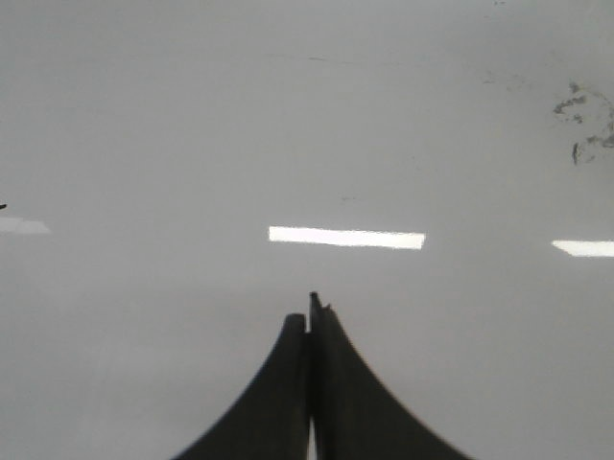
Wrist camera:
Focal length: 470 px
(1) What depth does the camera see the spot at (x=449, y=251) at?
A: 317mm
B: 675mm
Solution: A
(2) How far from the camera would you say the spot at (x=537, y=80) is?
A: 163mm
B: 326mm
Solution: B
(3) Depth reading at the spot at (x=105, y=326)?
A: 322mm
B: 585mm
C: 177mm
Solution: A
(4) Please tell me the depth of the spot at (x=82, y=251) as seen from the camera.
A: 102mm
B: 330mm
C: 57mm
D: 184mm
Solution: B
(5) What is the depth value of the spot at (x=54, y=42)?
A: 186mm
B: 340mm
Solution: B
